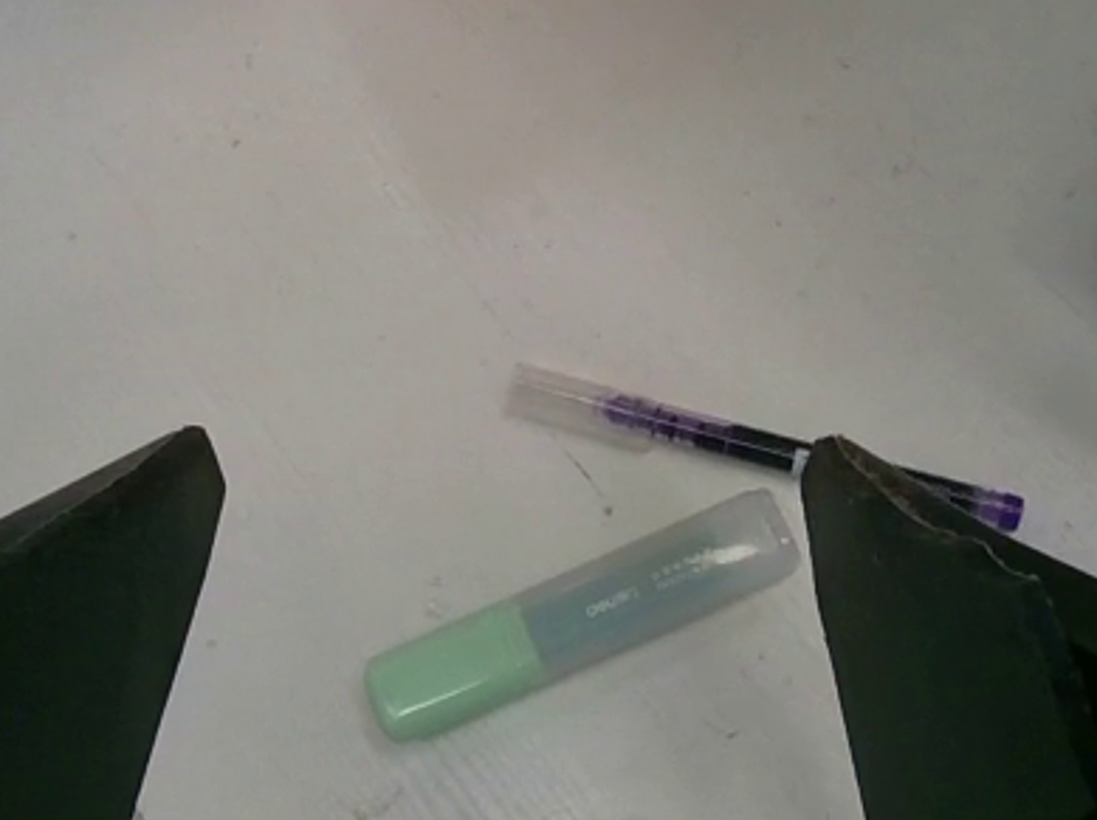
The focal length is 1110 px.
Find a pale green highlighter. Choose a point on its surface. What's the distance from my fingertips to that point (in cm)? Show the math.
Where the fingertips would meet: pixel (509, 463), depth ≈ 14.9 cm
Pale green highlighter: pixel (573, 615), depth ≈ 28.5 cm
Ahead = object depth − fingertip depth = 28.5 − 14.9 = 13.6 cm
Right of the fingertips ≈ 1.1 cm
Down from the fingertips ≈ 5.4 cm
Straight-line distance = √(ahead² + right² + down²) = √(13.6² + 1.1² + 5.4²) = 14.7 cm
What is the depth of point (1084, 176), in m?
0.31
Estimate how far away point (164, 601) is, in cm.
13.1
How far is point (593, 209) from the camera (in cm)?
34.3
